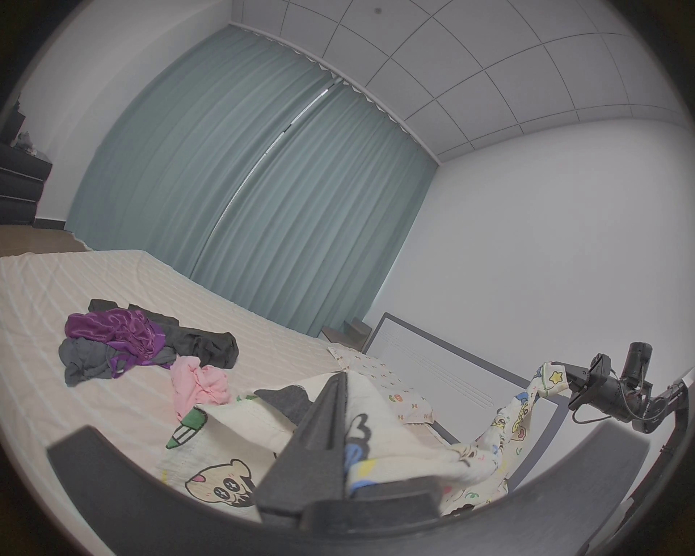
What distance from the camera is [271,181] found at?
140.5 cm

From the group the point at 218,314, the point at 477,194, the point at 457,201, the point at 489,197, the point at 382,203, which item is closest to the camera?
the point at 218,314

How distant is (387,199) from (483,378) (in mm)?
1752

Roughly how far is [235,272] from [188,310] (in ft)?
2.400

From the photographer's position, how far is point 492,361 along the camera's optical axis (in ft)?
2.488

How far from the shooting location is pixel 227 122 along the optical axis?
115.0 centimetres

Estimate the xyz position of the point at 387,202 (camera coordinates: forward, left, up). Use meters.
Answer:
(1.863, -0.442, 0.794)

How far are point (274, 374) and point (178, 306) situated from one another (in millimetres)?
554

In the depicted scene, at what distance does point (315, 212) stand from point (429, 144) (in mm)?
1710

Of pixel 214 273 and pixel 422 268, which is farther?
pixel 422 268

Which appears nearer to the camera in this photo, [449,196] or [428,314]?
[428,314]

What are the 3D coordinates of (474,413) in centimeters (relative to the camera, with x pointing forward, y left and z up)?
(67.4, -62.8, -66.4)

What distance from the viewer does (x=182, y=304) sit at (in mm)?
717

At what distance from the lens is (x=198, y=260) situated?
4.147 ft

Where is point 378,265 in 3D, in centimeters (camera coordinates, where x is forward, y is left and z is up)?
(192.8, -33.6, 12.7)

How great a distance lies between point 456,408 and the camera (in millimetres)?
764

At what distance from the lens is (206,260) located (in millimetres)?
1290

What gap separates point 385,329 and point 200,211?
1824mm

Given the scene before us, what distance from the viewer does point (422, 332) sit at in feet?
4.038

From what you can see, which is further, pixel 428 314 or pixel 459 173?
pixel 459 173

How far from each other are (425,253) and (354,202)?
2.702 ft

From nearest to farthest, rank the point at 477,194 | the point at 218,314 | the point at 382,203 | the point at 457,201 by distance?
the point at 218,314 → the point at 477,194 → the point at 457,201 → the point at 382,203

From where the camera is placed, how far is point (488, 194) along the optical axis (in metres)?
1.252
